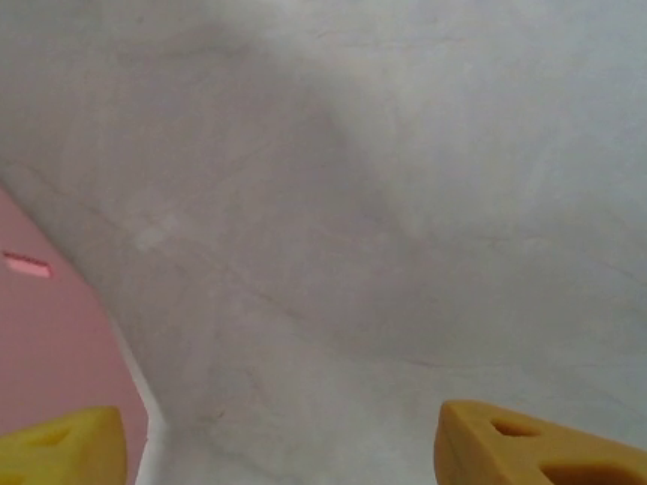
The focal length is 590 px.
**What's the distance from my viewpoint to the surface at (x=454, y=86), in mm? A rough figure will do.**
About 163 millimetres

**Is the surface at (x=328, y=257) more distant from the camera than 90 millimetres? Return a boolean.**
True

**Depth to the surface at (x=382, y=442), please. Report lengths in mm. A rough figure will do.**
About 153 millimetres

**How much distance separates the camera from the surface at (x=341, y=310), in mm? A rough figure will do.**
About 158 millimetres

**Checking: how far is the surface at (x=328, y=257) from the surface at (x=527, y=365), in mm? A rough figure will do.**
About 56 millimetres

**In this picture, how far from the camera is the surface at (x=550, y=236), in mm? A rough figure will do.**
About 156 millimetres

